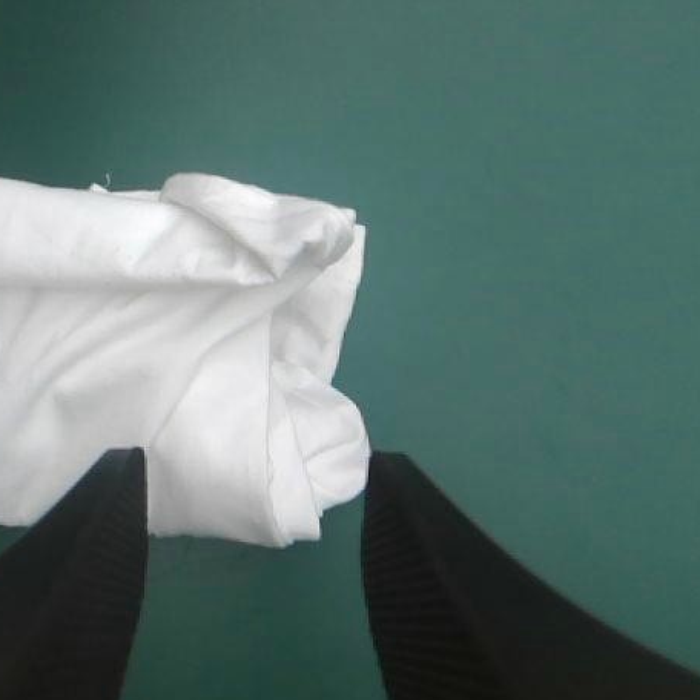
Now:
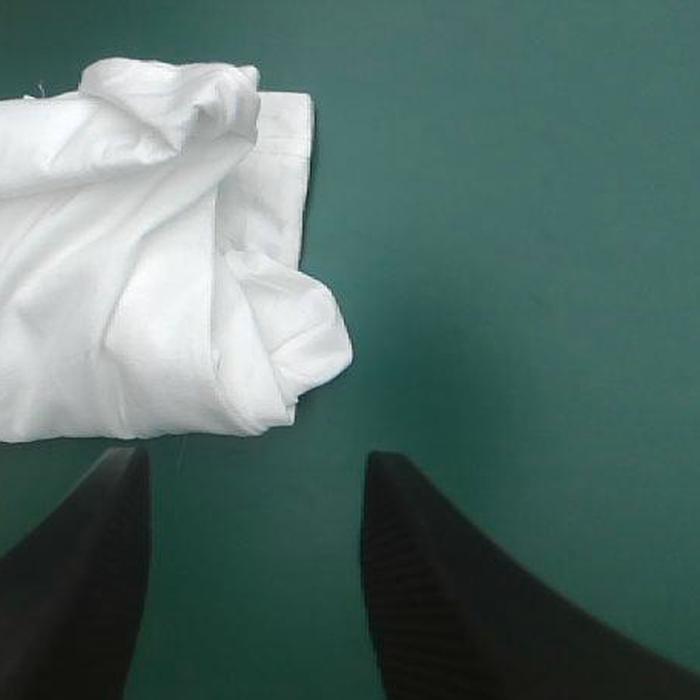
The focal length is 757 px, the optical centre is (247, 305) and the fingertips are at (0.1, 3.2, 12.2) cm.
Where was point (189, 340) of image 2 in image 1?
[243, 453]
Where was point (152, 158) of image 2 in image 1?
[250, 280]
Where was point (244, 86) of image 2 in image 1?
[345, 227]
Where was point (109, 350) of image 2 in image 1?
[158, 451]
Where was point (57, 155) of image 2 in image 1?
[142, 259]
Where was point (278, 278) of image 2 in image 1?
[316, 394]
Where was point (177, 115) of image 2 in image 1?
[285, 247]
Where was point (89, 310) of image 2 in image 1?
[145, 410]
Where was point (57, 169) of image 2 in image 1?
[142, 273]
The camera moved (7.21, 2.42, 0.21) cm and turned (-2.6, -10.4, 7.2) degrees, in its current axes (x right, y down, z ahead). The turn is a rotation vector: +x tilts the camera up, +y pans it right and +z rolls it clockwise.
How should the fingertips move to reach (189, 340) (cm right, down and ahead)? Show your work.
Same point in image 1: (243, 453)
Lens distortion: small
With the camera's turn undone = (243, 453) rotated by (2.6, 10.4, -7.2) degrees = (398, 411)
Shift in x = 398 − 189 = 209 px
Pixels from centre = 398 − 247 = 151 px
Depth = (focal length × move right − pixels from centre × move ahead) / shift = (757 × 7.21 − 151 × 0.21) / 209 = (5457.97 − 31.71) / 209 = 5426.26 / 209 = 26.0 cm
Right of the camera = (x − centre x) × depth / focal length = (189 − 247) × 26.0 / 757 = -2.0 cm
Down from the camera = (y − centre y) × depth / focal length = (340 − 305) × 26.0 / 757 = 1.2 cm
From the fingertips = (right, down, depth) − fingertips = (-2.0, 1.2, 26.0) − (0.1, 3.2, 12.2) = (-2.1, -2.0, 13.8) cm
Between the fingers? no
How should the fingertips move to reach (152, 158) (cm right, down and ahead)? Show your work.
Same point in image 1: (250, 280)
Lens distortion: small
With the camera's turn undone = (250, 280) rotated by (2.6, 10.4, -7.2) degrees = (383, 236)
Shift in x = 383 − 152 = 231 px
Pixels from centre = 383 − 247 = 136 px
Depth = (focal length × move right − pixels from centre × move ahead) / shift = (757 × 7.21 − 136 × 0.21) / 231 = (5457.97 − 28.56) / 231 = 5429.41 / 231 = 23.5 cm
Right of the camera = (x − centre x) × depth / focal length = (152 − 247) × 23.5 / 757 = -2.9 cm
Down from the camera = (y − centre y) × depth / focal length = (158 − 305) × 23.5 / 757 = -4.6 cm
From the fingertips = (right, down, depth) − fingertips = (-2.9, -4.6, 23.5) − (0.1, 3.2, 12.2) = (-3.0, -7.8, 11.3) cm
Between the fingers? no
